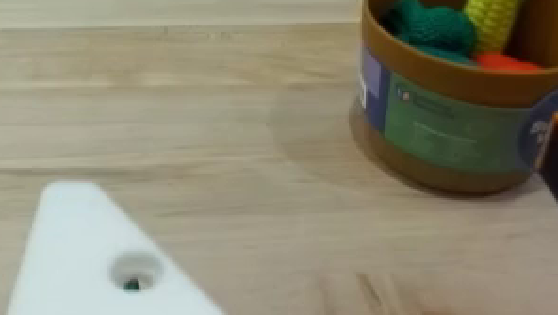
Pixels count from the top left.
Q: I'd like the distance from the camera to the bucket @ <474, 72>. Tell me briefly.
A: Maybe 36.4 centimeters.
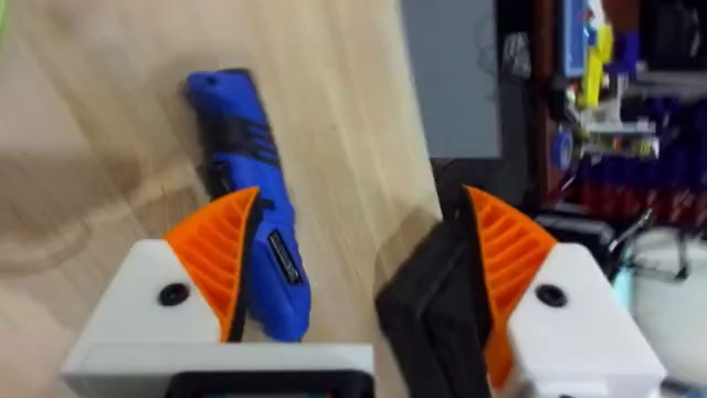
Q: I'd like the distance from the camera to the screwdriver @ <272, 226>. Tell me briefly.
A: Maybe 27.7 centimeters.
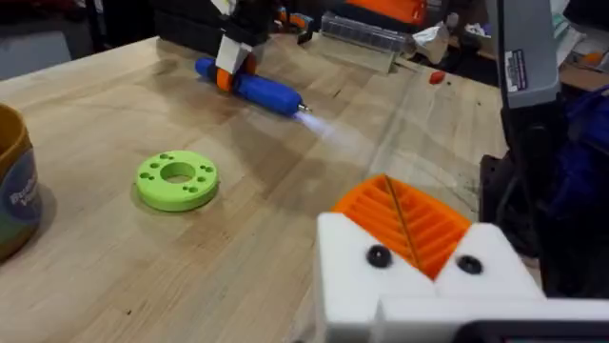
Q: I'd like the distance from the camera to the blue screwdriver @ <257, 88>. Tell me briefly.
A: Maybe 56.0 centimeters.
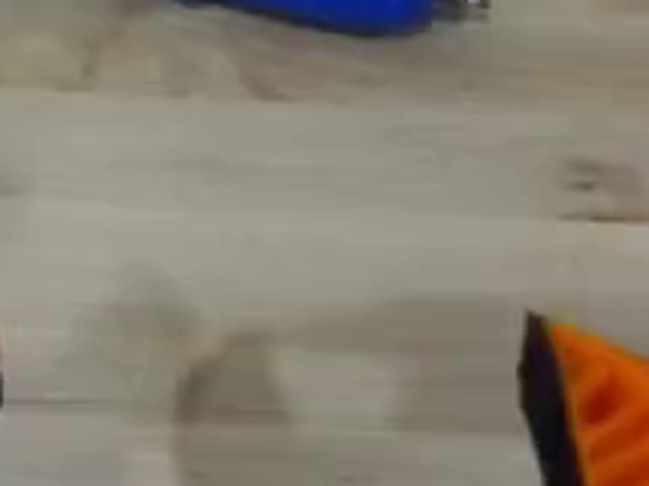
Q: I'd like the distance from the camera to the surface at <92, 152>. Tell me briefly.
A: Maybe 47.0 centimeters.
